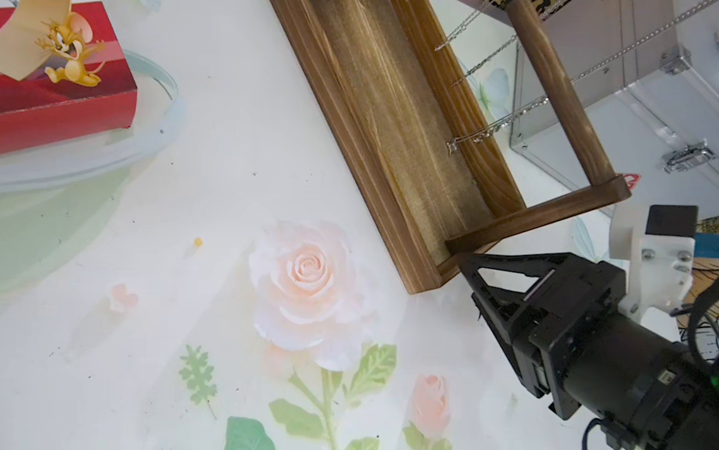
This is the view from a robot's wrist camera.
Query: So how far away from us is the spot at pixel column 6, row 426 in this picture? No need to be exact.
Result: 0.20 m.
Query: Length of the straight line joining the spot at pixel column 492, row 423 and the spot at pixel column 19, row 402? No need to be exact.
Result: 0.37 m.
Query: Camera-to-spot at pixel column 492, row 423 range? No need to be exact.
Result: 0.39 m.
Query: Looking at this photo, is the spot at pixel column 19, row 402 farther from the camera than the spot at pixel column 422, row 139? (Y/N)
Result: N.
Query: Out of the spot at pixel column 217, row 324 and the spot at pixel column 58, row 388, which is closer in?
Result: The spot at pixel column 58, row 388.
